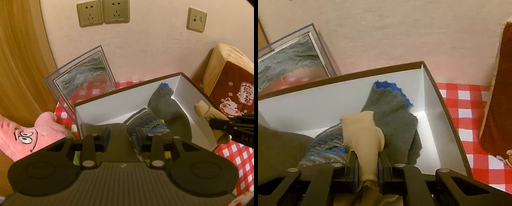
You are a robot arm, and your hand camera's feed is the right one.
Query: From where the camera stands, is point (266, 3) or the beige sock at (364, 137) closer?
Result: the beige sock at (364, 137)
Query: farther from camera: the box at (433, 86) than point (451, 161)?
Result: yes
Query: How far away from the viewer does point (471, 61) sit?
Result: around 41.8 cm
Query: Given point (462, 197) and point (509, 147), return the one farther from the camera.
Result: point (509, 147)
